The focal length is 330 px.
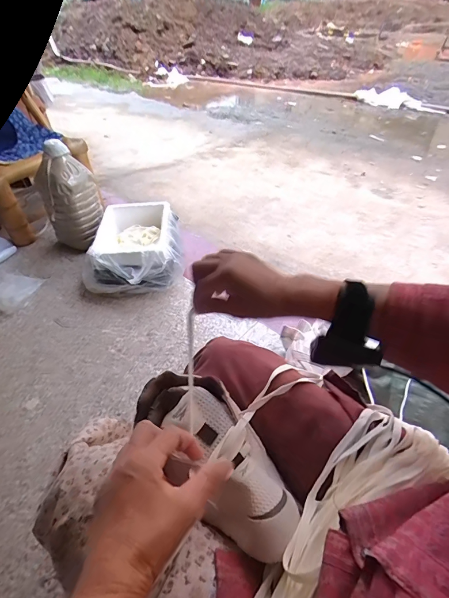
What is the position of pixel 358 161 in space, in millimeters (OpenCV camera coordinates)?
(1050, -1077, 2578)

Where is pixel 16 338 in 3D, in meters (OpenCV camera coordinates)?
(-0.656, 0.126, 1.035)

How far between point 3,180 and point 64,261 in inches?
14.76

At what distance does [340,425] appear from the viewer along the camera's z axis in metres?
0.39

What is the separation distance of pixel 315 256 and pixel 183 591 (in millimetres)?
1318

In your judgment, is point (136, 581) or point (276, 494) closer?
point (136, 581)

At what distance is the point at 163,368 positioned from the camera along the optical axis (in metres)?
0.95

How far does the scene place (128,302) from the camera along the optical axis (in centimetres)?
115.1

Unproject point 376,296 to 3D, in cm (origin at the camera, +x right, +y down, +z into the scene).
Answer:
(15.8, -0.2, 34.1)

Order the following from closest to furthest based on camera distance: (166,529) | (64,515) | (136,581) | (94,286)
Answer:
(136,581) → (166,529) → (64,515) → (94,286)

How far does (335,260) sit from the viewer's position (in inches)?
55.68

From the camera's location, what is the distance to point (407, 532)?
0.788 feet

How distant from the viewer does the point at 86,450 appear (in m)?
0.35

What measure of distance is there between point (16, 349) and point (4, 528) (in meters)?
0.49

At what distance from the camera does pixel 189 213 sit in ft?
5.48

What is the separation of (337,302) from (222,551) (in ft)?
0.87

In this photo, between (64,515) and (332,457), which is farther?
(332,457)

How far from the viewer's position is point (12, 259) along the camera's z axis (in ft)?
4.36

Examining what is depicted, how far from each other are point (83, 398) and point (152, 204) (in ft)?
2.65

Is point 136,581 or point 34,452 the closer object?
point 136,581

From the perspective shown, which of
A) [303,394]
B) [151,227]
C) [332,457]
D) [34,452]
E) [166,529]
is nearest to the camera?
[166,529]

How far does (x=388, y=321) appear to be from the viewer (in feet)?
1.09

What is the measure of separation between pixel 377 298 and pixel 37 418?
34.25 inches
